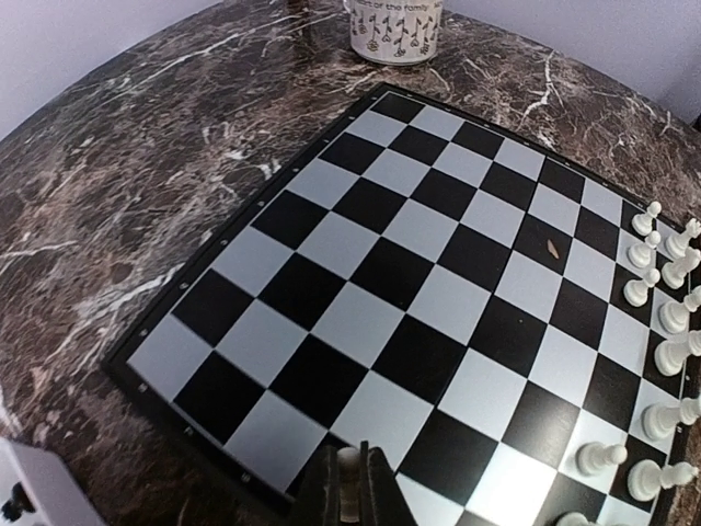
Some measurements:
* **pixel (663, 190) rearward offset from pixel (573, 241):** 1.9 inches
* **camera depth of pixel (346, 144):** 9.2 inches
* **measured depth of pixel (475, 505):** 4.8 inches
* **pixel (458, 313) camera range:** 6.6 inches
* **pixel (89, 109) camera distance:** 12.4 inches
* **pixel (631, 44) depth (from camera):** 13.6 inches
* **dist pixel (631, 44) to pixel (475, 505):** 22.4 inches
